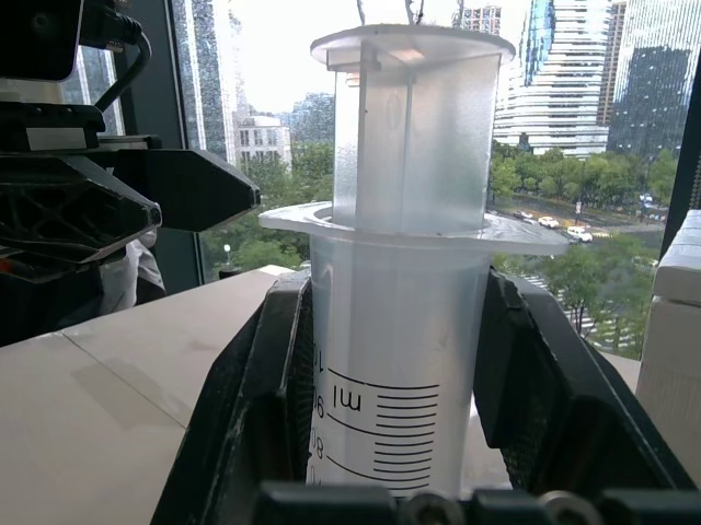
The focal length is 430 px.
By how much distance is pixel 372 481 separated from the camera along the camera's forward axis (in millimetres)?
87

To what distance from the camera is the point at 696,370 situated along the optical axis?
214 mm

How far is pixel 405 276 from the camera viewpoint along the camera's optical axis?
0.075 meters

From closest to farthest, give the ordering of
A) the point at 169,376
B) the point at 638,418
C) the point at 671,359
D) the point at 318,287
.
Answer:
the point at 638,418 → the point at 318,287 → the point at 671,359 → the point at 169,376

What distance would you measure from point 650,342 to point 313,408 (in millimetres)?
216

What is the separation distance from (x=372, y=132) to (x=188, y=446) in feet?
0.186

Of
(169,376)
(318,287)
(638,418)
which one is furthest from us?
(169,376)

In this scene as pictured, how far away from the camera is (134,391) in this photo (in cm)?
41.0

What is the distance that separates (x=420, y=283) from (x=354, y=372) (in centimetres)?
2.1

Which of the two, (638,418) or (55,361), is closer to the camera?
(638,418)

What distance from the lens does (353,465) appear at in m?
0.086

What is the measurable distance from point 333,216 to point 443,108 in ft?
0.090

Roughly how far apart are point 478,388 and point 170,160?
136 mm

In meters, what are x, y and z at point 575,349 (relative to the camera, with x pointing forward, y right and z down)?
(0.065, 0.035, 0.013)

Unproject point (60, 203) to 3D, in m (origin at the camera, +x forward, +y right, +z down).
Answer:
(0.117, -0.078, -0.016)

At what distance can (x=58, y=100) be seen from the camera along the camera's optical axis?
145 millimetres

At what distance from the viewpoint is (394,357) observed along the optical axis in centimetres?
7.9

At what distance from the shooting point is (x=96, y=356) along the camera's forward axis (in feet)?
1.569

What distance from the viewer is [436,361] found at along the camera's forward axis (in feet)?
0.263

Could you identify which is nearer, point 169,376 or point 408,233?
point 408,233

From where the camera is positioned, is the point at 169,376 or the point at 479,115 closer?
the point at 479,115

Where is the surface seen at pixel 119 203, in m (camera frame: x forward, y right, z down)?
(0.112, -0.059, -0.015)

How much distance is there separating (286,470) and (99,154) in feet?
0.429
